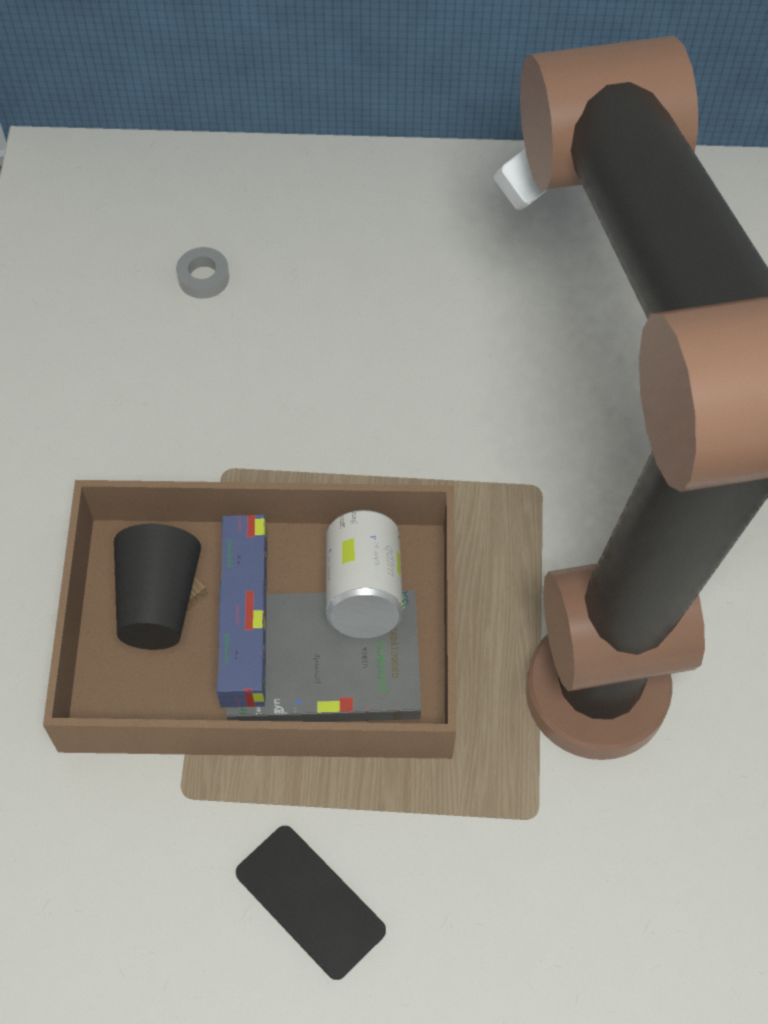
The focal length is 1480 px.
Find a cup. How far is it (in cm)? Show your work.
Location: (153, 583)
Endpoints: (157, 524), (157, 649)
Size in the image = 649 - 524 = 125 px
True size ≈ 12.0 cm
Distance from the camera = focal length · true size / size in the image = 1480 · 12.0 / 125 = 142.1 cm
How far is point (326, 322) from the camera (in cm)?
167.6
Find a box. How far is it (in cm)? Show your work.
Location: (242, 612)
Endpoints: (241, 706), (243, 515)
Size in the image = √((243 - 241)² + (706 - 515)²) = 191 px
True size ≈ 19.6 cm
Distance from the camera = focal length · true size / size in the image = 1480 · 19.6 / 191 = 151.9 cm
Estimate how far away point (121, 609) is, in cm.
140.1
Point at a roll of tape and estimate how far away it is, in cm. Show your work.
Location: (198, 261)
Endpoints: (177, 277), (228, 268)
Size in the image = √((228 - 177)² + (277 - 268)²) = 52 px
True size ≈ 5.9 cm
Distance from the camera = focal length · true size / size in the image = 1480 · 5.9 / 52 = 167.9 cm
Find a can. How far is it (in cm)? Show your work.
Location: (363, 574)
Endpoints: (364, 510), (364, 637)
Size in the image = 637 - 510 = 127 px
True size ≈ 12.6 cm
Distance from the camera = focal length · true size / size in the image = 1480 · 12.6 / 127 = 146.8 cm
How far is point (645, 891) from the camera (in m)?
1.37
